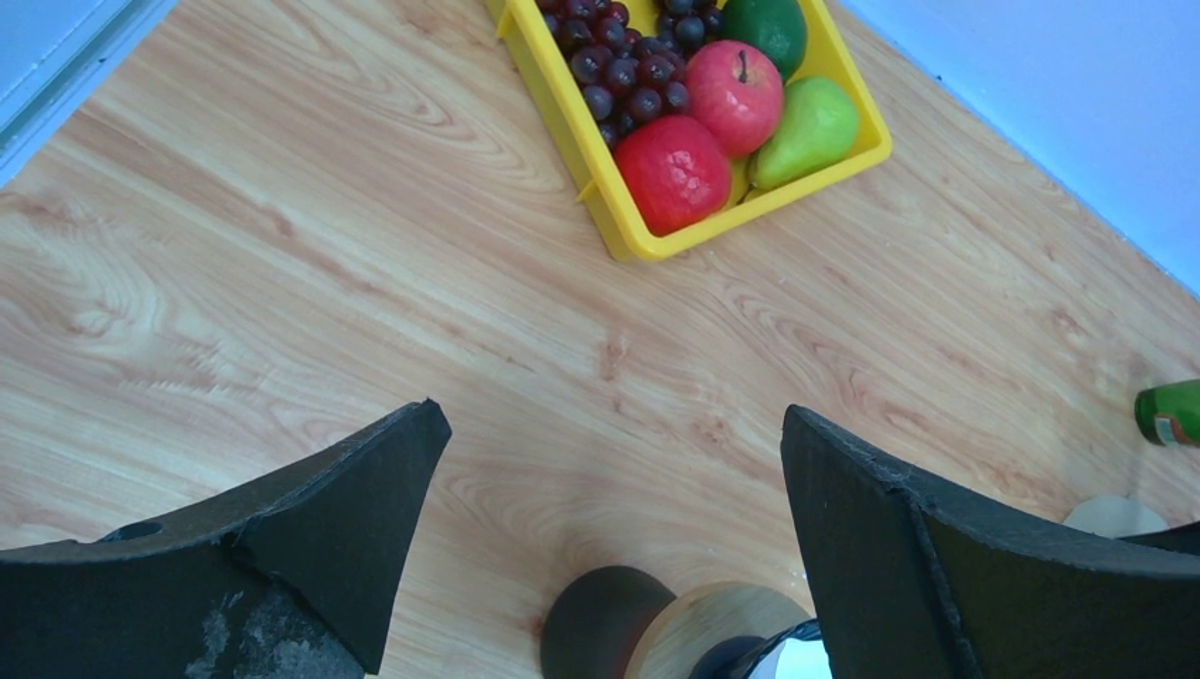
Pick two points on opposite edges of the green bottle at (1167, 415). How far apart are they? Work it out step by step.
Actual size ≈ 5.9 cm
Edge pixels: (1167, 385), (1167, 444)
Size in pixels = 444 - 385 = 59 px
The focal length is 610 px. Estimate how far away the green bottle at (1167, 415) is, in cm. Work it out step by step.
Distance = focal length × actual size / size in pixels = 610 × 5.9 / 59 = 61.0 cm
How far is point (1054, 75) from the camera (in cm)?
57.6
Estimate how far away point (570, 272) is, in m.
0.41
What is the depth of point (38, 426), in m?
0.28
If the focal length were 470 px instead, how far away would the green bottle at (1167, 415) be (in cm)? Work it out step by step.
Distance = focal length × actual size / size in pixels = 470 × 5.9 / 59 = 47.0 cm
